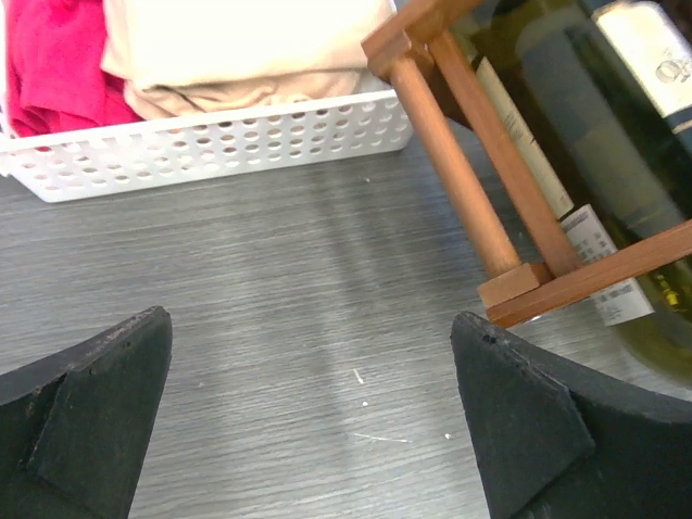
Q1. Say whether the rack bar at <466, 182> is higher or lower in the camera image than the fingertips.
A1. In the camera image, the rack bar at <466, 182> appears higher than the fingertips.

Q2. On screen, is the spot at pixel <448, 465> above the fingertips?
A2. No.

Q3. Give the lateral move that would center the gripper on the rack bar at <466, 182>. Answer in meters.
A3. It comes to 0.058 meters right.

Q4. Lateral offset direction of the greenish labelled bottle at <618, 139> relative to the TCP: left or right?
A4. Going by the photo, right.

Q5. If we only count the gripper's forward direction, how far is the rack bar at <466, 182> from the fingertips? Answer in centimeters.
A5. Around 5.3 centimeters forward.

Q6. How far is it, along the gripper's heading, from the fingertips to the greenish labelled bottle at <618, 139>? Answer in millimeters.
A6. That'd be 62 millimeters.

